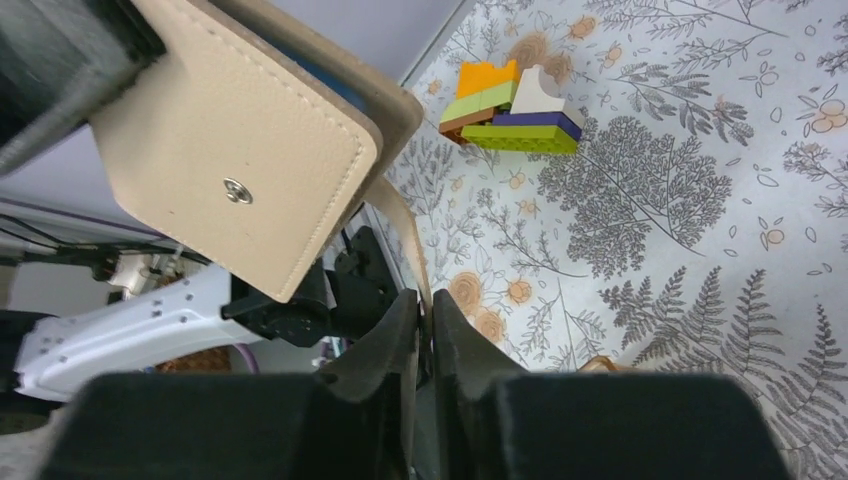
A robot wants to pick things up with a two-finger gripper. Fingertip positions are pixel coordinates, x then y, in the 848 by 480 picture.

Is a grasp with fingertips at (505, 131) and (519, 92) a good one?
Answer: No

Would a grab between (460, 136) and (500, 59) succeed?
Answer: No

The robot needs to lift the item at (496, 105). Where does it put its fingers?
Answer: [[499, 160], [536, 63]]

